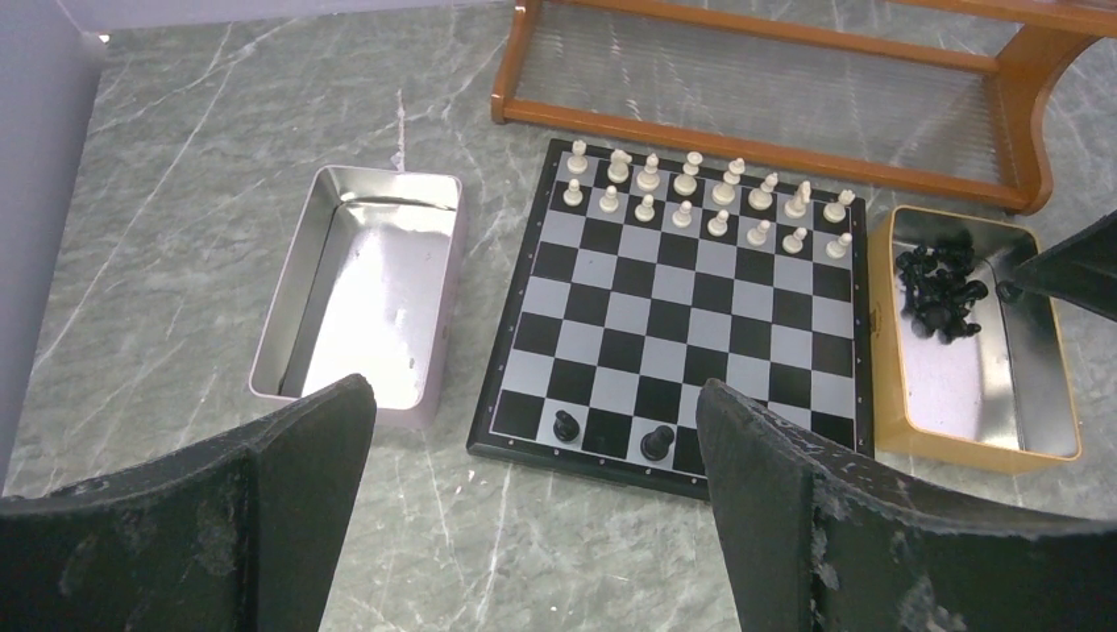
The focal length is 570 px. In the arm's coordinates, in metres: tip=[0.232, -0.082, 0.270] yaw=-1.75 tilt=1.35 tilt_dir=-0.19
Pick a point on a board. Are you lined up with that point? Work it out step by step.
Board: pixel (653, 308)
Going straight down, the gripper lands at: (526, 519)
Offset right in the picture ≈ 0.093 m
Offset up in the picture ≈ 0.154 m
Picture right, in the arm's axes = (cos(yaw), sin(yaw)) = (cos(-1.75), sin(-1.75)) = (-0.178, -0.984)
Picture up, in the arm's axes = (-sin(yaw), cos(yaw)) = (0.984, -0.178)
Move = offset right × picture right + offset up × picture up = 0.093 × (-0.178, -0.984) + 0.154 × (0.984, -0.178) = (0.135, -0.119) m
Goal = tip + move = (0.232, -0.082) + (0.135, -0.119) = (0.367, -0.201) m
Length of the move = √(0.135² + (-0.119)²) = 0.180 m
Lined up (within 0.02 m)? 0.180 ≥ 0.02, so no
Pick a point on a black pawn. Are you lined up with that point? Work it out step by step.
Black pawn: pixel (657, 440)
Going straight down, the gripper lands at: (526, 519)
Offset right in the picture ≈ 0.082 m
Offset up in the picture ≈ 0.044 m
Picture right, in the arm's axes = (cos(yaw), sin(yaw)) = (cos(-1.75), sin(-1.75)) = (-0.178, -0.984)
Picture up, in the arm's axes = (-sin(yaw), cos(yaw)) = (0.984, -0.178)
Move = offset right × picture right + offset up × picture up = 0.082 × (-0.178, -0.984) + 0.044 × (0.984, -0.178) = (0.029, -0.089) m
Goal = tip + move = (0.232, -0.082) + (0.029, -0.089) = (0.261, -0.171) m
Length of the move = √(0.029² + (-0.089)²) = 0.094 m
Lined up (within 0.02 m)? 0.094 ≥ 0.02, so no
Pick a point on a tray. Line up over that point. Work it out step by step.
Tray: pixel (362, 302)
Going straight down, the gripper lands at: (526, 519)
Offset right in the picture ≈ -0.135 m
Offset up in the picture ≈ 0.162 m
Picture right, in the arm's axes = (cos(yaw), sin(yaw)) = (cos(-1.75), sin(-1.75)) = (-0.178, -0.984)
Picture up, in the arm's axes = (-sin(yaw), cos(yaw)) = (0.984, -0.178)
Move = offset right × picture right + offset up × picture up = -0.135 × (-0.178, -0.984) + 0.162 × (0.984, -0.178) = (0.183, 0.104) m
Goal = tip + move = (0.232, -0.082) + (0.183, 0.104) = (0.415, 0.022) m
Length of the move = √(0.183² + 0.104²) = 0.210 m
Lined up to begin with (within 0.02 m)? 0.210 ≥ 0.02, so no
